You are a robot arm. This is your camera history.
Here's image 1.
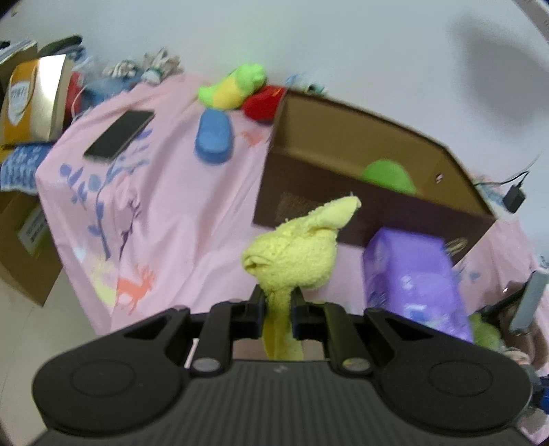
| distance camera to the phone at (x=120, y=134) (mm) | 388 |
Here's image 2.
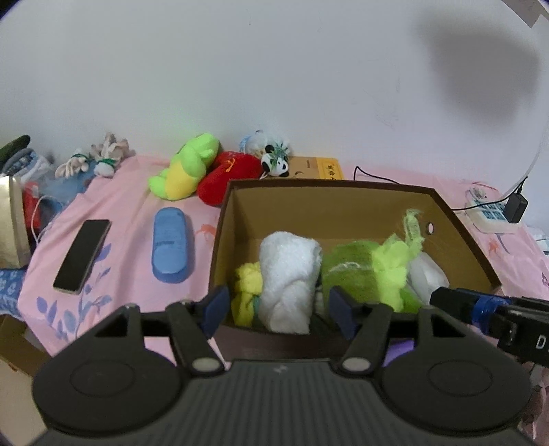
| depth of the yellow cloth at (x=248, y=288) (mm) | 300 |
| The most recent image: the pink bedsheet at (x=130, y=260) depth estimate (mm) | 359 |
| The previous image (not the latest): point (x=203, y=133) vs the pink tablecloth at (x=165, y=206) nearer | pink tablecloth at (x=165, y=206) |
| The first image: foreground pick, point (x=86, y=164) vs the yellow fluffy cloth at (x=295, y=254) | yellow fluffy cloth at (x=295, y=254) |
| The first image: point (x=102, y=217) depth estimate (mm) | 317 |
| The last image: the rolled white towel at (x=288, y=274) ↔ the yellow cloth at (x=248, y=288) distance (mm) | 85 |
